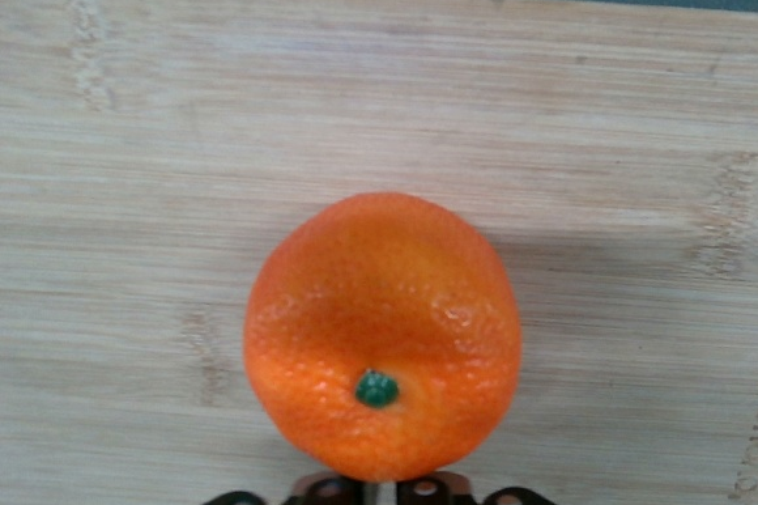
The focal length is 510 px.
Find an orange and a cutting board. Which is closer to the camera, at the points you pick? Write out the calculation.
Orange: pixel (382, 323), depth ≈ 10.4 cm
Cutting board: pixel (641, 153), depth ≈ 14.2 cm
Compare the depths: 10.4 < 14.2
Answer: orange
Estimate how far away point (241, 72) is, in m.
0.139
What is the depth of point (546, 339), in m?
0.160
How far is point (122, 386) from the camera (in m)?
0.171
